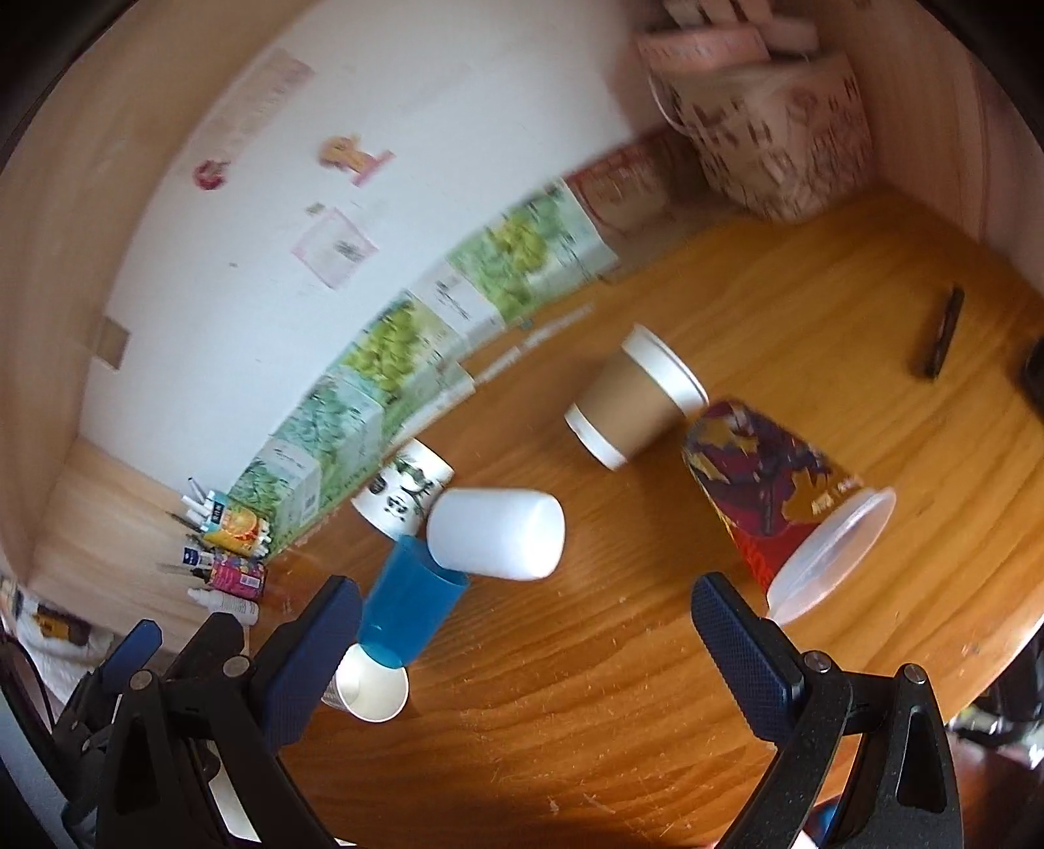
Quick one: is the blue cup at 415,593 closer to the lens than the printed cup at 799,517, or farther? Farther
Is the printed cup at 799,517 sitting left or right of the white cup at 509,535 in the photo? Right
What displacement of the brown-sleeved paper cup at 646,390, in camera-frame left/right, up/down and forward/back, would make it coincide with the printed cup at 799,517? Right by 4.2 cm, down by 6.8 cm, back by 9.9 cm
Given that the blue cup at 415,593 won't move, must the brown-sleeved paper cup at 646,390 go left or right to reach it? Left
